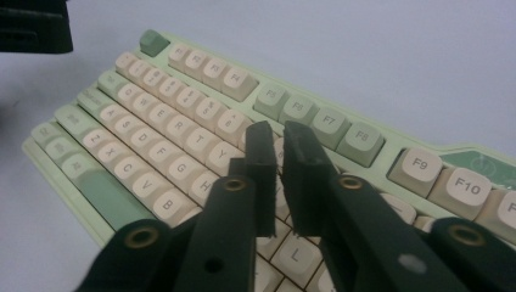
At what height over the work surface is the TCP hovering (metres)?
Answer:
The tips are 0.054 m up.
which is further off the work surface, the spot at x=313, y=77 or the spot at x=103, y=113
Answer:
The spot at x=103, y=113 is higher.
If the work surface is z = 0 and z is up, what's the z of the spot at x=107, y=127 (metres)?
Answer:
It's 0.027 m up.
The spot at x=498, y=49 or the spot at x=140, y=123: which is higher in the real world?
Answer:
The spot at x=140, y=123 is higher.
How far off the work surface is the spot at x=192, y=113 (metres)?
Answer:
It's 0.031 m up.
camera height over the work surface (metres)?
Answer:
It's 0.152 m up.
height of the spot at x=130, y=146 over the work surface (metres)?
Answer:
It's 0.027 m up.
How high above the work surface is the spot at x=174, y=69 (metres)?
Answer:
Its height is 0.030 m.
